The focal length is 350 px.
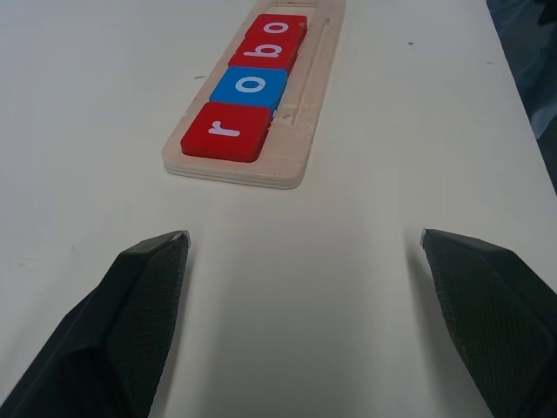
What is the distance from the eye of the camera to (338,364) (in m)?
0.10

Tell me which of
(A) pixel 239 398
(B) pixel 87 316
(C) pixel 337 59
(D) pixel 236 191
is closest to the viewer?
(B) pixel 87 316

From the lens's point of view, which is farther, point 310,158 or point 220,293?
point 310,158

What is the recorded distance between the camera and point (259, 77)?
16.2 cm

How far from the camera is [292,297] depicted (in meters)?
0.11

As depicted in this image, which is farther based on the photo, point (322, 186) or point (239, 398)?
point (322, 186)

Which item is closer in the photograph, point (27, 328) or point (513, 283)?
point (513, 283)

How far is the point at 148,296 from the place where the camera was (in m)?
0.07

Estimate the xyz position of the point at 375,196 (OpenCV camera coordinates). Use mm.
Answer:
(37, -5, 131)

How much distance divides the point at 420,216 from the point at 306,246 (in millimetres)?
44

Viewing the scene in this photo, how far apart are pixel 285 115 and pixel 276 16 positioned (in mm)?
94

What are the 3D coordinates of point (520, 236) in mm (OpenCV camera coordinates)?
(86, 9, 120)

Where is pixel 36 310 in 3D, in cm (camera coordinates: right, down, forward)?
(-7.6, 3.1, 10.6)

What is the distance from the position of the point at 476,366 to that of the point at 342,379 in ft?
0.11

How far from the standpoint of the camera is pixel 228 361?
9.6 centimetres

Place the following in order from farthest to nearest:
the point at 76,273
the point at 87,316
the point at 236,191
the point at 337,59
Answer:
the point at 337,59 > the point at 236,191 > the point at 76,273 > the point at 87,316

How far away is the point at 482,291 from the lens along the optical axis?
0.07 meters

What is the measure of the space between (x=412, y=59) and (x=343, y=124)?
7.4 cm

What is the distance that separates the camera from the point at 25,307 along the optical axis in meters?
0.11

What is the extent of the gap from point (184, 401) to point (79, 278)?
55 millimetres

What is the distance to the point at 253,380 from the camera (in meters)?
0.09

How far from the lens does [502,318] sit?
68 millimetres

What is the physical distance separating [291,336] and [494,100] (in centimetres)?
15.6
